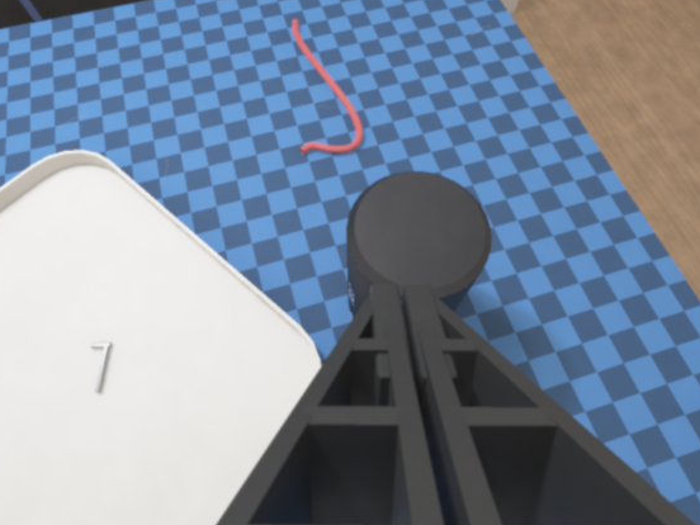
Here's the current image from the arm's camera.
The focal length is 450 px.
In this image, the depth of the hex key at <103, 363> is roughly 0.304 metres.
The tray at <157, 395> is more remote from the camera than the can at <416, 237> by 0.074 metres.
The photo places point <161, 479> at a depth of 0.279 metres.
Point <685, 512> appears at a camera distance of 0.274 metres.
Out of point <260, 374> and point <55, 57>, the one further from the camera is point <55, 57>.
From where the picture was taken, point <118, 317> is about 0.320 metres away.
